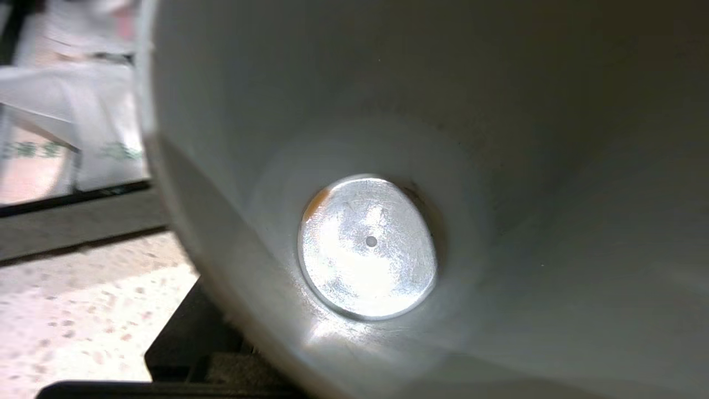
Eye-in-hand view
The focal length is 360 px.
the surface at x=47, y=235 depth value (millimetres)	156
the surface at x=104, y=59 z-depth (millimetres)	193
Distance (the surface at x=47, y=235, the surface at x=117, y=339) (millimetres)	56
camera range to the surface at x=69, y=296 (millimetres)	169
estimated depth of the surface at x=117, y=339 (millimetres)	165
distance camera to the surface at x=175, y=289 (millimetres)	176
